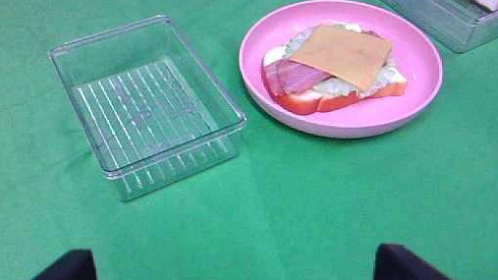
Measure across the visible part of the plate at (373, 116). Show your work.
Real size ~ 20.8 cm
Edge pixels: (240, 68), (442, 68)
Size in pixels = 442 - 240 = 202 px
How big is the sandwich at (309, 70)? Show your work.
Real size ~ 13.5 cm
Edge pixels: (264, 81), (389, 53)
Size in pixels = sqrt((389 - 264)**2 + (81 - 53)**2) = 128 px
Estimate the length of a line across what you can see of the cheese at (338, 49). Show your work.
Real size ~ 8.5 cm
Edge pixels: (310, 37), (381, 68)
Size in pixels = sqrt((381 - 310)**2 + (68 - 37)**2) = 77 px
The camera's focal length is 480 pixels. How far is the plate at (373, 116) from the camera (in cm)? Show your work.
Distance = focal length * real size / size in pixels = 480 * 20.8 / 202 = 49.4 cm
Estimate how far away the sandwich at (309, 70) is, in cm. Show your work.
Distance = focal length * real size / size in pixels = 480 * 13.5 / 128 = 50.6 cm
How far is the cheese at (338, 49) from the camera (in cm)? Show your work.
Distance = focal length * real size / size in pixels = 480 * 8.5 / 77 = 53.0 cm
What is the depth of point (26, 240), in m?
0.41
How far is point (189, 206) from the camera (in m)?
0.43
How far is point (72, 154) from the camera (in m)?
0.47
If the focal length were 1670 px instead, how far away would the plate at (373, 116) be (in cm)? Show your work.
Distance = focal length * real size / size in pixels = 1670 * 20.8 / 202 = 172.0 cm
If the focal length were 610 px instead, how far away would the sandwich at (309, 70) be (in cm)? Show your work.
Distance = focal length * real size / size in pixels = 610 * 13.5 / 128 = 64.3 cm
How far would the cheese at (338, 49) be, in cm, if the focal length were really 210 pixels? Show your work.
Distance = focal length * real size / size in pixels = 210 * 8.5 / 77 = 23.2 cm
